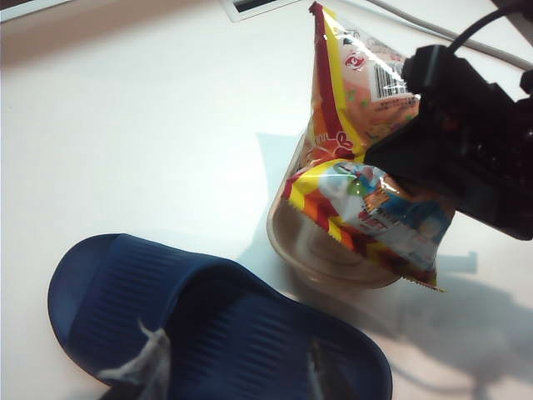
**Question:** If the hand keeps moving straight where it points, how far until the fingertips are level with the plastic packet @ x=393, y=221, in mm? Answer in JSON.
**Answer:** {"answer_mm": 111}

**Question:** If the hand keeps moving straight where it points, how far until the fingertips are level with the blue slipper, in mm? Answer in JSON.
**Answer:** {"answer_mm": 134}

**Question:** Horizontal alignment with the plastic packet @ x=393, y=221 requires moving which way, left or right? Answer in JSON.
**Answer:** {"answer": "right"}

